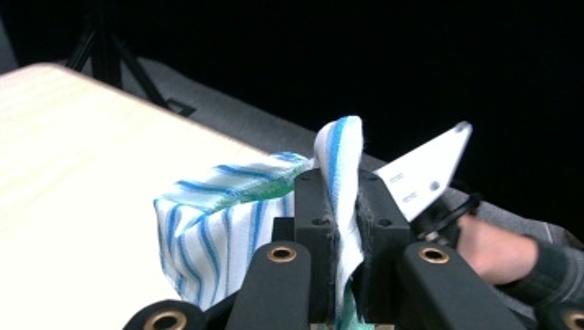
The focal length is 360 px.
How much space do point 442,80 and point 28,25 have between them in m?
1.439

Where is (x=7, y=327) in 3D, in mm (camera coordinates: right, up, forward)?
(-195, -112, 246)

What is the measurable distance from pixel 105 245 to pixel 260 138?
1361 mm

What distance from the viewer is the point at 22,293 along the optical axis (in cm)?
26.5

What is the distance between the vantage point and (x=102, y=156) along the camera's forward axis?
392 millimetres

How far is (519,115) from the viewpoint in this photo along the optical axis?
0.805 m

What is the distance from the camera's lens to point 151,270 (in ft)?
0.995

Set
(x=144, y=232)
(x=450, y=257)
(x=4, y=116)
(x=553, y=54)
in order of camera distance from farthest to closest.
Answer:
(x=553, y=54)
(x=4, y=116)
(x=144, y=232)
(x=450, y=257)

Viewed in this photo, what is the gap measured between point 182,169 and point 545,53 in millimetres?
768

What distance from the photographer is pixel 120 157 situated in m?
0.398

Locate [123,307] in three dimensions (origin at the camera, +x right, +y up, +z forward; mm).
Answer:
(-130, -110, 273)

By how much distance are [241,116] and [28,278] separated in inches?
56.82

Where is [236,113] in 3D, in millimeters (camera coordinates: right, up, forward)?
(-260, 241, 1690)

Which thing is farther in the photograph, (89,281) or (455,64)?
(455,64)

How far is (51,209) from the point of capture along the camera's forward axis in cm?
32.7

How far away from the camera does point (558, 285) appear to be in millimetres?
305

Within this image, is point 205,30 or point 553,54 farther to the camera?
point 205,30

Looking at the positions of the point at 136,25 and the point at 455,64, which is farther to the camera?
the point at 136,25

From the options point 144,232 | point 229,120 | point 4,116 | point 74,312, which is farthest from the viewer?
point 229,120

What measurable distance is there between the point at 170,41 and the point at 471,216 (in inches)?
45.47

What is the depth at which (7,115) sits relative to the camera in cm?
40.9

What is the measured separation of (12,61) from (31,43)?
383 millimetres

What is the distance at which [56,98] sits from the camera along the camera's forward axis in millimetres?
450
